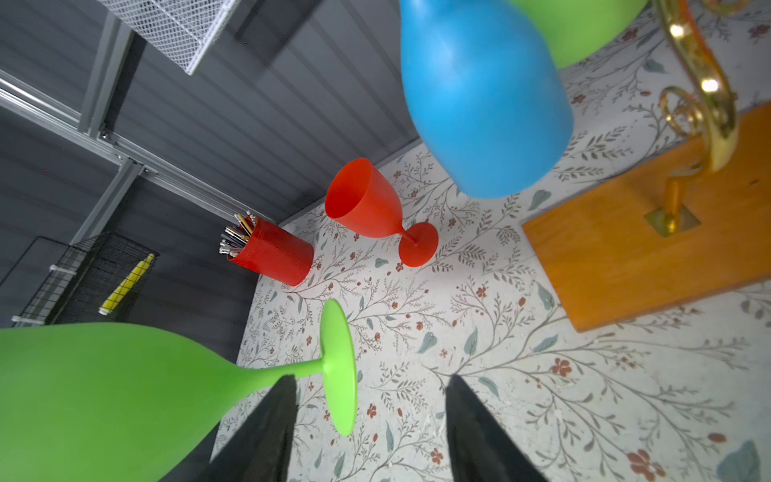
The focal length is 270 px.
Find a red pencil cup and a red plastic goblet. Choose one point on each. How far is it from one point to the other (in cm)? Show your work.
Red pencil cup: pixel (277, 255), depth ≈ 57.3 cm
Red plastic goblet: pixel (362, 203), depth ≈ 31.0 cm
Difference in the image plane ≈ 20.3 cm
Depth difference = 57.3 - 31.0 = 26.3 cm
Straight-line distance = √(difference in the image plane² + depth difference²) = √(20.3² + 26.3²) = 33.2 cm
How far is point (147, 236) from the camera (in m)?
0.65
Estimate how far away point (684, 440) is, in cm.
20.0
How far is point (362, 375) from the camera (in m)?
0.41
